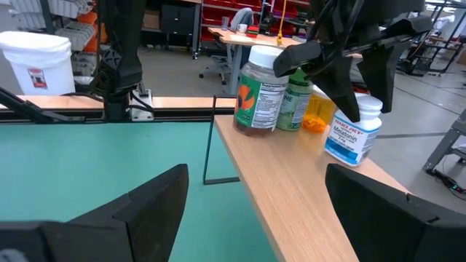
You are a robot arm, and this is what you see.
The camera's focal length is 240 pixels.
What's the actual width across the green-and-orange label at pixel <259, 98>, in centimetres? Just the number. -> 5.7
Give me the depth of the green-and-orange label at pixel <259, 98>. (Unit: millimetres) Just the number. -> 297
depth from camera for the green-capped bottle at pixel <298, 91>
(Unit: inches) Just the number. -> 12.8
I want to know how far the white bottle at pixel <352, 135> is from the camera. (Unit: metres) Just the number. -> 0.289
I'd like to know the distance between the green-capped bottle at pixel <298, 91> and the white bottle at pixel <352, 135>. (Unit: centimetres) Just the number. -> 9.1
